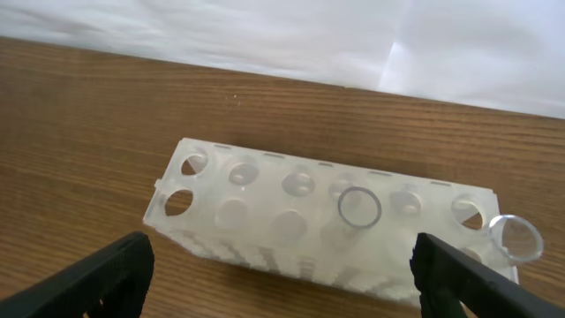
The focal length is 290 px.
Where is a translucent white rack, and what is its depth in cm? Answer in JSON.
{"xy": [305, 219], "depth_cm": 15.2}
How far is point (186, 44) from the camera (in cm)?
31.8
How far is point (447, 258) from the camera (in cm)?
7.6
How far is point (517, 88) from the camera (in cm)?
25.7
